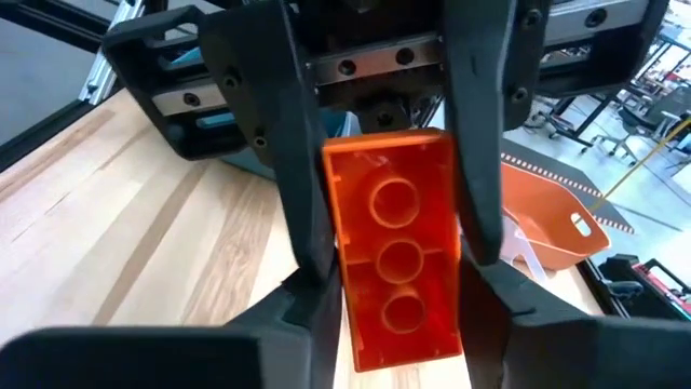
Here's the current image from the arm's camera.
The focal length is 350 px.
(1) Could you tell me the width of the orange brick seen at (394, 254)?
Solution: 3.1cm
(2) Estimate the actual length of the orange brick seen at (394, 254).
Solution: 6.4cm
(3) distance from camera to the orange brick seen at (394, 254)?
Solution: 9.1cm
